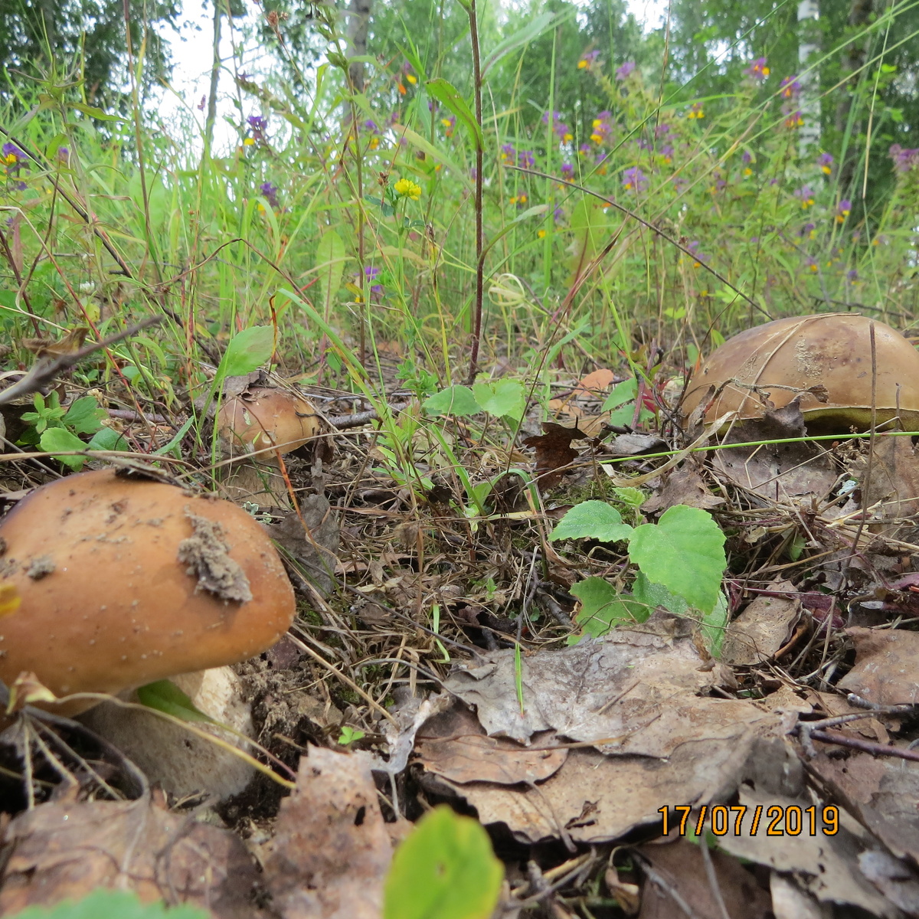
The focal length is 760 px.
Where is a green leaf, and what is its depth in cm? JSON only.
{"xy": [683, 554], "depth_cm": 20.9}
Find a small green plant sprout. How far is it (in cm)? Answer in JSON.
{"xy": [660, 565], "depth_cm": 20.8}
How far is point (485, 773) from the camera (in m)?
0.190
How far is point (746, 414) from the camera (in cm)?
30.8
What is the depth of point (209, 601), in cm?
17.0
